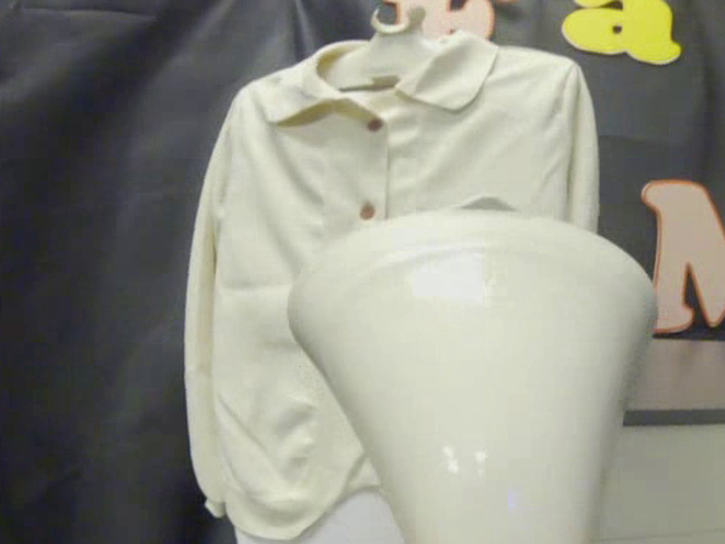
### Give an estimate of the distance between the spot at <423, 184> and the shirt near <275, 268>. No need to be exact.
7 in

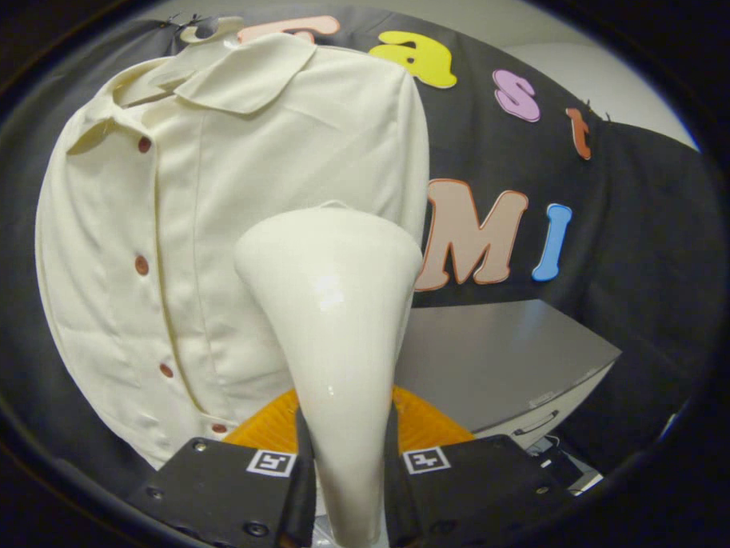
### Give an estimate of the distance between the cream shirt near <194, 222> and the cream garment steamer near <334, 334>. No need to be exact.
5 in

